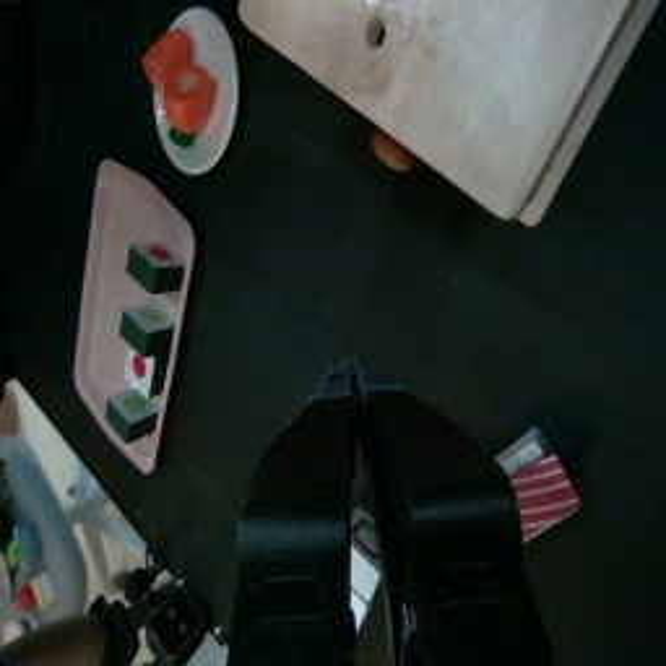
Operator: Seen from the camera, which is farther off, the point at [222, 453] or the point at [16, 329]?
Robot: The point at [16, 329]
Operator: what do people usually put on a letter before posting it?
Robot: a stamp
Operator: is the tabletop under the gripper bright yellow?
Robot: no, the tabletop is black or very dark.
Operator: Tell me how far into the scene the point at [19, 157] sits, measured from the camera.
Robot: 56 cm
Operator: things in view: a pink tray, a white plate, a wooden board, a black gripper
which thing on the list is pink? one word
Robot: tray
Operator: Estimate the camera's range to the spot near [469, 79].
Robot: 15 cm
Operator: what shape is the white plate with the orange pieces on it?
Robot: it looks round, though it's seen as an oval from this angle.
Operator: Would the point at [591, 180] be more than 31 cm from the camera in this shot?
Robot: No
